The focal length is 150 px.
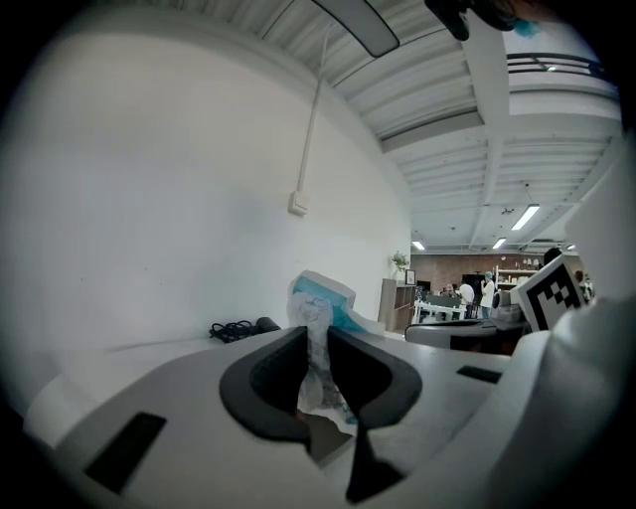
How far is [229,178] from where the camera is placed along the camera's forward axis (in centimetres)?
47.3

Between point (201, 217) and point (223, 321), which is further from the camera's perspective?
point (223, 321)

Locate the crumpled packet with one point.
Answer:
(320, 329)

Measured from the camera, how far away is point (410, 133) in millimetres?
1200

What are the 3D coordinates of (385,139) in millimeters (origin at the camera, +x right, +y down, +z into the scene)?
(799, -1351, 1413)

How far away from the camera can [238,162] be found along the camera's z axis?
1.609ft

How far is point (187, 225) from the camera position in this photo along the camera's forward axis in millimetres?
391

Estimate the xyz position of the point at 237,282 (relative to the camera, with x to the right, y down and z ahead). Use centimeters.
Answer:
(-29.1, 10.2, 50.7)

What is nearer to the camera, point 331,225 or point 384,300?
point 331,225

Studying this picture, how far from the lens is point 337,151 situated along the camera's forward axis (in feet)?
2.87

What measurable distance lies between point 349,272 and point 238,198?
0.75m

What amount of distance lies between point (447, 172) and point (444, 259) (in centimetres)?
429.3

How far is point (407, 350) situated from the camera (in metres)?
0.07

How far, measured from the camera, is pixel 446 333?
0.374 feet

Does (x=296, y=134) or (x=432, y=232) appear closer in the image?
(x=296, y=134)

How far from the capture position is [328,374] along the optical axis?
9.7 centimetres

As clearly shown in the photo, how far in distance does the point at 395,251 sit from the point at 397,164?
4.235 ft

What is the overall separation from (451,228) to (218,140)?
5.01 metres
